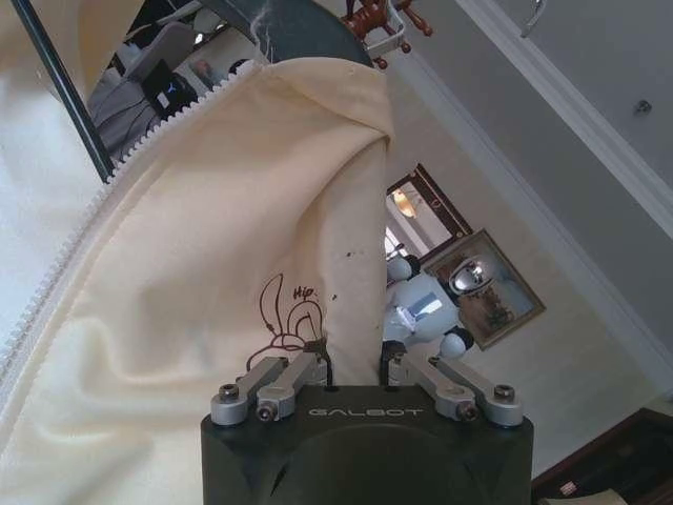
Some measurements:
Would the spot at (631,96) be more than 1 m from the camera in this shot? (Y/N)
Y.
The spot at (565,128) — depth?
About 2.59 m.
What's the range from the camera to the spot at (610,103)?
The spot at (610,103) sits about 2.32 m away.
